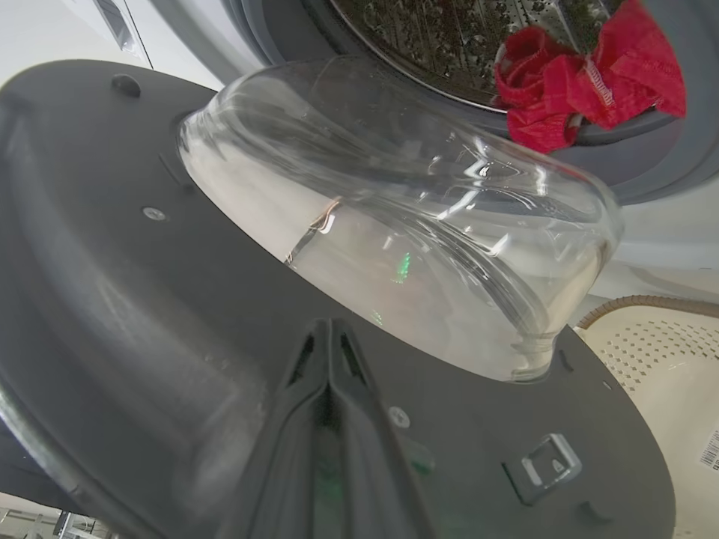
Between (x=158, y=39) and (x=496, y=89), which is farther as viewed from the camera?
(x=496, y=89)

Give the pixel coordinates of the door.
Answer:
(85,299)

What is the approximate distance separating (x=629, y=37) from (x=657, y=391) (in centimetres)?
43.8

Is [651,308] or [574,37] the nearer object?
[574,37]

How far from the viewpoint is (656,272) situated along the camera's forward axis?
38.1 centimetres

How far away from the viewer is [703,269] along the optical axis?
31.5 centimetres

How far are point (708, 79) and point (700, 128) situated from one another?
0.037m

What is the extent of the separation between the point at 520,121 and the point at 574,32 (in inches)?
3.28

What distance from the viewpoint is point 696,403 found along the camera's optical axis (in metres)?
0.463

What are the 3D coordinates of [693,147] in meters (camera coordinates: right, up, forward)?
(0.167, 0.061, 0.199)

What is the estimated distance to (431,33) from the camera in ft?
1.364

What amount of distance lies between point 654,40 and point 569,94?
87mm

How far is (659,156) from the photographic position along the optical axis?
25.6 centimetres

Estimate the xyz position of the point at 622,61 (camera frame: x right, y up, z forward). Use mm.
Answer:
(176, 140, 262)

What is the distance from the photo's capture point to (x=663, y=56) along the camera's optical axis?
23.2 centimetres

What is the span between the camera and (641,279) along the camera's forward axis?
429mm

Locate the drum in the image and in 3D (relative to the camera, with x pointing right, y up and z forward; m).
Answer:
(437, 37), at (0.086, 0.257, 0.415)

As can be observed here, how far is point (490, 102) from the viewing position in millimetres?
409

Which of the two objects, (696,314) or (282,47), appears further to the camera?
(696,314)
